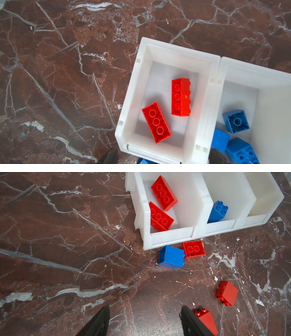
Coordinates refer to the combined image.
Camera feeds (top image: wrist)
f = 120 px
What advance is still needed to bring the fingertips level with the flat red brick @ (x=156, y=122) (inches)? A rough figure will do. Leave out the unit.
4

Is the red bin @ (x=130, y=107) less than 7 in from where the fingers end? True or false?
True.

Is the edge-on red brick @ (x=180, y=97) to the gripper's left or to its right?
right

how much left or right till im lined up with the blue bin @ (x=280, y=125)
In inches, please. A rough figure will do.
7 to the right

